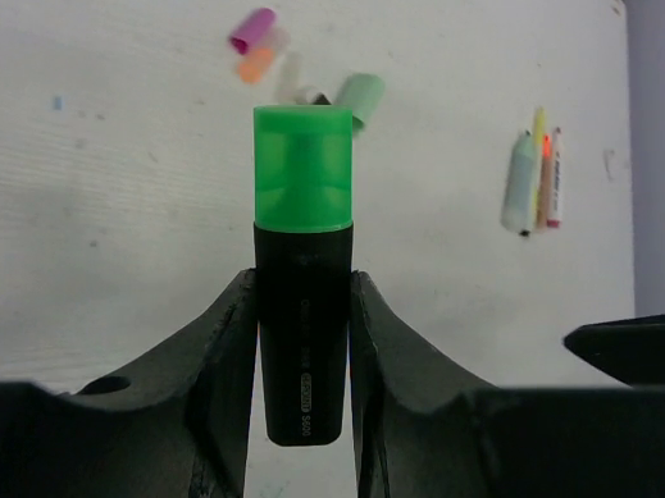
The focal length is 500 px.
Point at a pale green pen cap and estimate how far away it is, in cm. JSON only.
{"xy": [361, 92], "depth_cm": 32.8}
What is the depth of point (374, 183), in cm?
35.2
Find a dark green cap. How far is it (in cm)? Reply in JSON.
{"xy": [301, 141], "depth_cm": 12.7}
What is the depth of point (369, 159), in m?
0.349
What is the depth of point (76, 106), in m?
0.223
